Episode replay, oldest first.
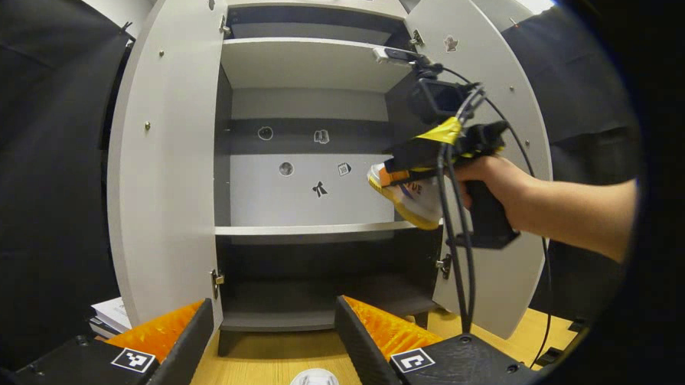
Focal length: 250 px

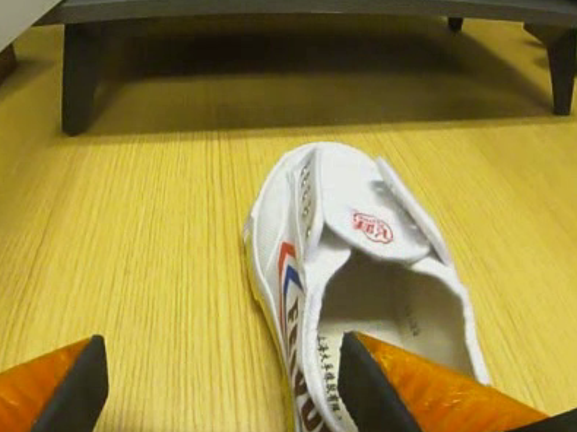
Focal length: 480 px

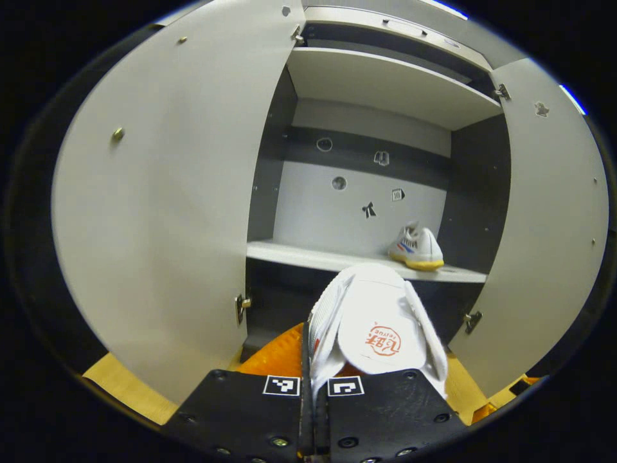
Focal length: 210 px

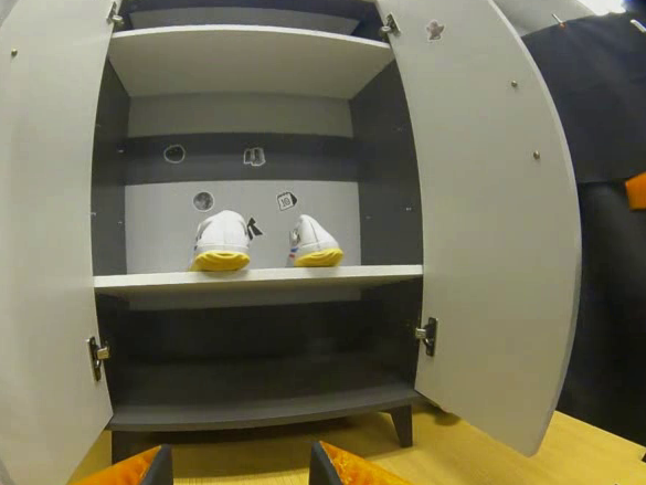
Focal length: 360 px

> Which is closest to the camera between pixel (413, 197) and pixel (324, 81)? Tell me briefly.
Should be pixel (413, 197).
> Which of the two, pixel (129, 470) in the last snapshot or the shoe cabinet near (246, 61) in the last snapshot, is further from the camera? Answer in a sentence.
The shoe cabinet near (246, 61) in the last snapshot is farther.
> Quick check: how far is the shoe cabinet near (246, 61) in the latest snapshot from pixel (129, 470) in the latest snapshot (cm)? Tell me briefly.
Straight line: 68.8 cm.
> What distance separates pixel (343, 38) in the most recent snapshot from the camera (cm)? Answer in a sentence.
It's roughly 52.6 cm from the lens.
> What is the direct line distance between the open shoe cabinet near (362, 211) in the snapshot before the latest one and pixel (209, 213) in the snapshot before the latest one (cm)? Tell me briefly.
42.3 cm or so.
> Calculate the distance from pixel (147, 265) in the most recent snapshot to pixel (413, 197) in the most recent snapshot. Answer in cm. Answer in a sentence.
I get 50.7 cm.
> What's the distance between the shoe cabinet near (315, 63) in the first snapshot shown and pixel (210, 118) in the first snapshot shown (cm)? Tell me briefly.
~33.6 cm
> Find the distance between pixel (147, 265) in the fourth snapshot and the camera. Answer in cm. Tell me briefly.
62.5 cm or so.
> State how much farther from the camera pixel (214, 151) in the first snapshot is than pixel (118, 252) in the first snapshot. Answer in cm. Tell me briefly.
29.1 cm more distance.
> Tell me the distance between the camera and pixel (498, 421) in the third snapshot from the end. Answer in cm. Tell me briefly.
Maybe 9.7 cm.
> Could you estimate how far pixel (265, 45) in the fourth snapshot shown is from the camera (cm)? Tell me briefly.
Looks like 52.8 cm.
